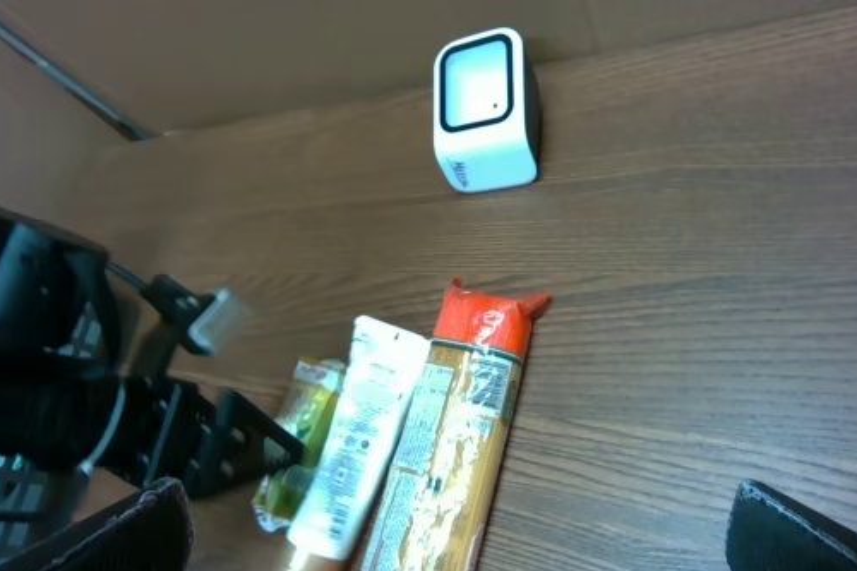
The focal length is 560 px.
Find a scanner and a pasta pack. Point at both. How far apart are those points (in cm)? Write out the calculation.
Scanner: at (482, 107), depth ≈ 49.6 cm
Pasta pack: at (446, 463), depth ≈ 39.9 cm
Gap across the image ≈ 29.2 cm
Depth gap = 49.6 − 39.9 = 9.7 cm
Straight-line distance = √(gap across the image² + depth gap²) = √(29.2² + 9.7²) = 30.8 cm
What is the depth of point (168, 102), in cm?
87.1
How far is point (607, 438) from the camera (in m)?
0.393
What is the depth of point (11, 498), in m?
0.535
